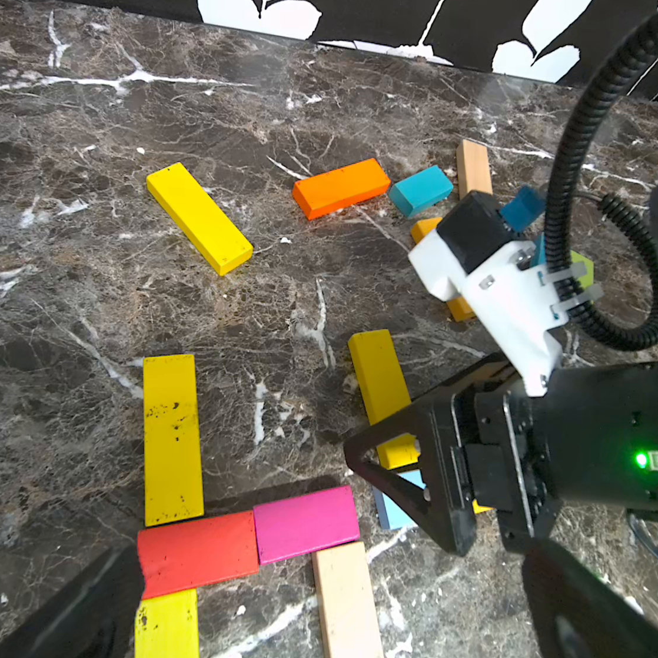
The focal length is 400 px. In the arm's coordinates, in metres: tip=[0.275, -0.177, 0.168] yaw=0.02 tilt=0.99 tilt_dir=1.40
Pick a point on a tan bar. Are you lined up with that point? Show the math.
Tan bar: pixel (351, 622)
Spot straight below the gripper: (256, 560)
Offset right in the image ≈ 0.052 m
Offset up in the image ≈ -0.027 m
Image right, in the arm's axes = (cos(yaw), sin(yaw)) = (cos(0.02), sin(0.02)) = (1.000, 0.020)
Image up, in the arm's axes = (-sin(yaw), cos(yaw)) = (-0.020, 1.000)
Move = offset right · image right + offset up · image up = 0.052 · (1.000, 0.020) + (-0.027) · (-0.020, 1.000) = (0.053, -0.026) m
Goal = tip + move = (0.275, -0.177) + (0.053, -0.026) = (0.328, -0.203) m
Distance to move = √(0.053² + (-0.026)²) = 0.059 m
Lined up (within 0.02 m)? 0.059 ≥ 0.02, so no
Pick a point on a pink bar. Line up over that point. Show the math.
Pink bar: pixel (305, 524)
Spot straight below the gripper: (256, 560)
Offset right in the image ≈ 0.026 m
Offset up in the image ≈ 0.017 m
Image right, in the arm's axes = (cos(yaw), sin(yaw)) = (cos(0.02), sin(0.02)) = (1.000, 0.020)
Image up, in the arm's axes = (-sin(yaw), cos(yaw)) = (-0.020, 1.000)
Move = offset right · image right + offset up · image up = 0.026 · (1.000, 0.020) + 0.017 · (-0.020, 1.000) = (0.026, 0.018) m
Goal = tip + move = (0.275, -0.177) + (0.026, 0.018) = (0.301, -0.159) m
Distance to move = √(0.026² + 0.018²) = 0.032 m
Lined up to begin with (within 0.02 m)? 0.032 ≥ 0.02, so no
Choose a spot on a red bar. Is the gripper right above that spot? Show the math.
Red bar: pixel (198, 554)
Spot straight below the gripper: (256, 560)
Offset right in the image ≈ -0.031 m
Offset up in the image ≈ 0.003 m
Image right, in the arm's axes = (cos(yaw), sin(yaw)) = (cos(0.02), sin(0.02)) = (1.000, 0.020)
Image up, in the arm's axes = (-sin(yaw), cos(yaw)) = (-0.020, 1.000)
Move = offset right · image right + offset up · image up = -0.031 · (1.000, 0.020) + 0.003 · (-0.020, 1.000) = (-0.031, 0.002) m
Goal = tip + move = (0.275, -0.177) + (-0.031, 0.002) = (0.244, -0.175) m
Distance to move = √((-0.031)² + 0.002²) = 0.031 m
Lined up (within 0.02 m)? 0.031 ≥ 0.02, so no
